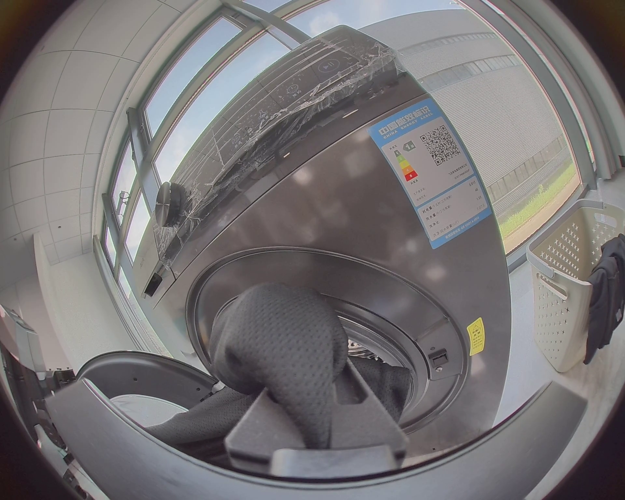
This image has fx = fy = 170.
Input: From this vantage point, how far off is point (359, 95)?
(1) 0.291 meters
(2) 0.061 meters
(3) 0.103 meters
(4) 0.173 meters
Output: 3
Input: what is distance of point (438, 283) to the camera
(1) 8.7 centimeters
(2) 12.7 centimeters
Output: 2
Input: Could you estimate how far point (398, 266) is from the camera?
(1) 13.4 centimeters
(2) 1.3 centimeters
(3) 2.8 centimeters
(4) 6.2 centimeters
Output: 1
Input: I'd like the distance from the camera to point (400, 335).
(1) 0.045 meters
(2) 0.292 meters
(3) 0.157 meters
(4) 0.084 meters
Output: 3
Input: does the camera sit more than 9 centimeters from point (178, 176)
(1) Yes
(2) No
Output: 1
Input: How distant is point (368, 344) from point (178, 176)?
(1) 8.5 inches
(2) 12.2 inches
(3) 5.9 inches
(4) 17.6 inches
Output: 2
